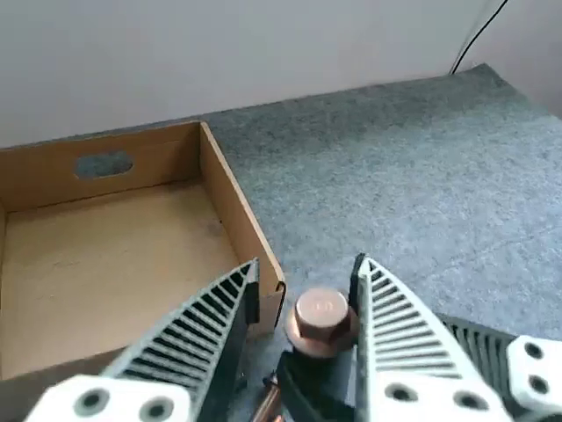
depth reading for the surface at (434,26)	538 millimeters
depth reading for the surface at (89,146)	316 millimeters
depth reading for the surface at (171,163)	356 millimeters
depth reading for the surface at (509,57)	647 millimeters
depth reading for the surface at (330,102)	513 millimeters
